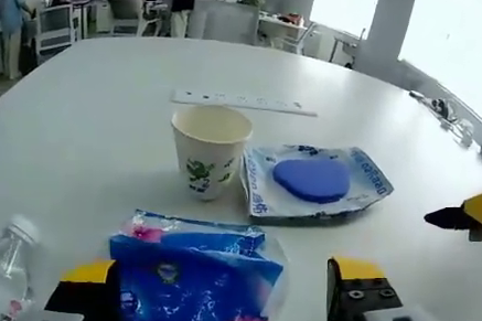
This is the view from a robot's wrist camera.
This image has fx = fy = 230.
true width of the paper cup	0.062 m.
